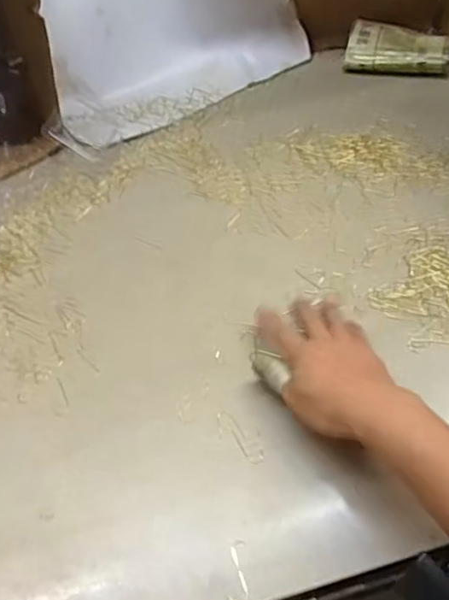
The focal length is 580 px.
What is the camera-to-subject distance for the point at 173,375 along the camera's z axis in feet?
1.73

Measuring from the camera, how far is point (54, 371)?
21.46 inches

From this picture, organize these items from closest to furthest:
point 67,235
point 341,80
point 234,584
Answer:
point 234,584, point 67,235, point 341,80

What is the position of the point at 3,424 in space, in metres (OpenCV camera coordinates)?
(-0.193, 0.108, 0.514)

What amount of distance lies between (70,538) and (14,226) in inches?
15.26

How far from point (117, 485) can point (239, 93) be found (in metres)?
0.59

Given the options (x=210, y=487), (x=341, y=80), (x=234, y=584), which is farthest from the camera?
(x=341, y=80)

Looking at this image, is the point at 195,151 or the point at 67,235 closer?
the point at 67,235

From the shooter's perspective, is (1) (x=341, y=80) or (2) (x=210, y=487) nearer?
(2) (x=210, y=487)

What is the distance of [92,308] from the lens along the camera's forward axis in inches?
23.02

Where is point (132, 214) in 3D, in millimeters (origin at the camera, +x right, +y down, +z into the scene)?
(-107, -100, 675)

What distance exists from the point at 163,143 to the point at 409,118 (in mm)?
326

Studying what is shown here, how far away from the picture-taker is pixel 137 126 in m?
0.80

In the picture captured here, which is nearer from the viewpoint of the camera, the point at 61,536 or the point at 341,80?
the point at 61,536

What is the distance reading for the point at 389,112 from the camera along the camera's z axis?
0.77m

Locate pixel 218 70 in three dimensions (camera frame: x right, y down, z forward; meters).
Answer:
(-0.010, -0.348, 0.868)

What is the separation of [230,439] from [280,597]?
0.12m

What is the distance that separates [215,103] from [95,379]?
47.1cm

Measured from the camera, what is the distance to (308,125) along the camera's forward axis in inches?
30.22

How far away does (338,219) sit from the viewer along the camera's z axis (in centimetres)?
63.8

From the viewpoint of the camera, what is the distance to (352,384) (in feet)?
1.39

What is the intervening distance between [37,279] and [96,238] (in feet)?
0.26

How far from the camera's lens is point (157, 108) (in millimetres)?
831
